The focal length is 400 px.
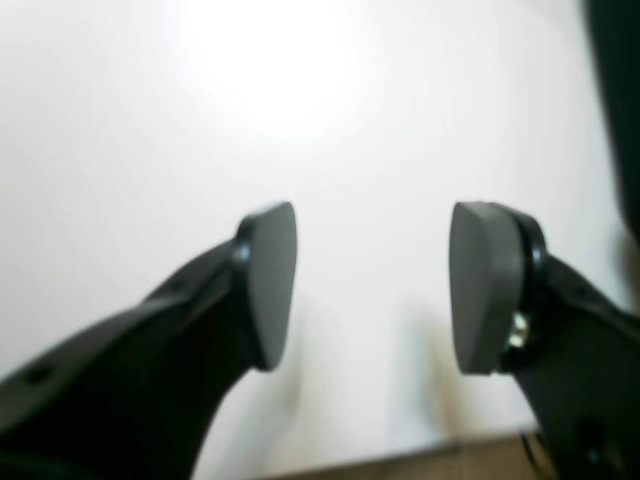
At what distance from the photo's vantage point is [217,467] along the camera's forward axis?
18.8 centimetres

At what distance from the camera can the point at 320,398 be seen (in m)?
0.185

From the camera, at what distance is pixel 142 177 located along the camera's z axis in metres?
0.179

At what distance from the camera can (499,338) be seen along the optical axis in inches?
3.22

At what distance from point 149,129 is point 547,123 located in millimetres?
175

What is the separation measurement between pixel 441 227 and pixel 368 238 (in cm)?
3.4

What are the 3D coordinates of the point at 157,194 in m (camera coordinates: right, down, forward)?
(-0.066, -0.019, 0.179)

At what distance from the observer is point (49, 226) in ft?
0.594

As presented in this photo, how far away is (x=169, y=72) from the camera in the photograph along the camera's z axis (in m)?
0.175

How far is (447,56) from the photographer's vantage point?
17.3cm

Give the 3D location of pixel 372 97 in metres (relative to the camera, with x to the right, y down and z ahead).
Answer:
(0.023, -0.062, 0.175)

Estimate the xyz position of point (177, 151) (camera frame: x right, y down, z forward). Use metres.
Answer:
(-0.058, -0.037, 0.178)

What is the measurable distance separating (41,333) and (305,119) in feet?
0.469

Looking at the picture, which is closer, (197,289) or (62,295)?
(197,289)

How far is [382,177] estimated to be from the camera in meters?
0.178

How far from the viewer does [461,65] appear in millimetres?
173

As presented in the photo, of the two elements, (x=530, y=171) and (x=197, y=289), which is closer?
(x=197, y=289)

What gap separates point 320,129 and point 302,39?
3.7 cm

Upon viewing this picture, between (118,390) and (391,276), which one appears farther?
(391,276)

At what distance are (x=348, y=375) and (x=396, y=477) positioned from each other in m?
0.057

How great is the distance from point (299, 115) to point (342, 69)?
1.06 inches
